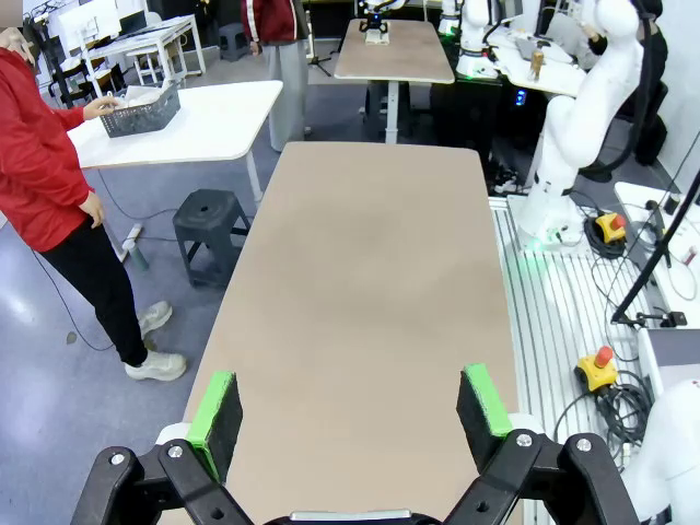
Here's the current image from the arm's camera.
The estimated depth of pixel (159, 175) from the camera is 2.64 m.
The camera sees pixel (509, 71) at a depth of 1.90 m.
Pixel (235, 118) and pixel (483, 345) differ in depth, and the closer of them is pixel (483, 345).
Of pixel (538, 393) and pixel (96, 442), the more remote from the camera is pixel (96, 442).
Pixel (632, 456) lies at roughly 0.63 m from the camera.
